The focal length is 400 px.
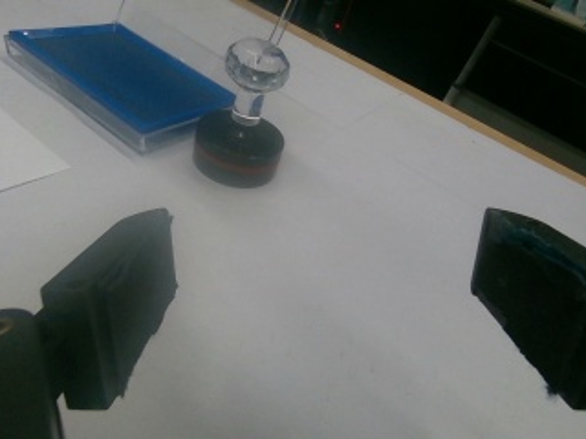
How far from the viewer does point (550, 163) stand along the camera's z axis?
0.430 metres

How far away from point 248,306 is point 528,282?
0.121 m

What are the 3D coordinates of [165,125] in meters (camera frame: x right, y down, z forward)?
(-0.075, -0.056, 0.234)

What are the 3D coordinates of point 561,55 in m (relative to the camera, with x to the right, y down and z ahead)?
(0.979, -0.599, 1.442)

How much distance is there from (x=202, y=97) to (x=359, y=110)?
0.529 feet

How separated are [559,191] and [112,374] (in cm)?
41.9

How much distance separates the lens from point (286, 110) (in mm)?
326

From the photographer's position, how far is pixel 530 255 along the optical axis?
7.7 cm

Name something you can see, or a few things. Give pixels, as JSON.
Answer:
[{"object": "clear knob", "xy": [257, 66]}]

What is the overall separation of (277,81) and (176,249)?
0.328ft

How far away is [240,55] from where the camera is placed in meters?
0.205

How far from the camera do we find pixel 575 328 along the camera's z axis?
0.067 m

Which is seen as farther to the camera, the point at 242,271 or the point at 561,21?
the point at 561,21

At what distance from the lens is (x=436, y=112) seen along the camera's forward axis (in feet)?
1.399

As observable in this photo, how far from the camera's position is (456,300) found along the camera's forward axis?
8.63 inches

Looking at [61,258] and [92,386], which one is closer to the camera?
[92,386]

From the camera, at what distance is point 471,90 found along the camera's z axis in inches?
65.81
